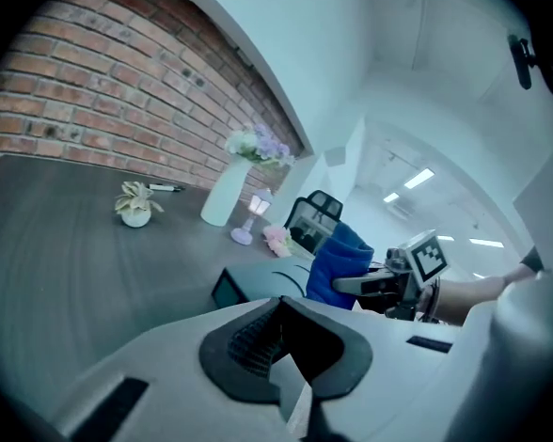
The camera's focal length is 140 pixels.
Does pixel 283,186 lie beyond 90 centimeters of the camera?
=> Yes
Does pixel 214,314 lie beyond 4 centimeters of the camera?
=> Yes
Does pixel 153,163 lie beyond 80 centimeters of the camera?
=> No
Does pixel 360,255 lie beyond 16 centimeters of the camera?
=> Yes
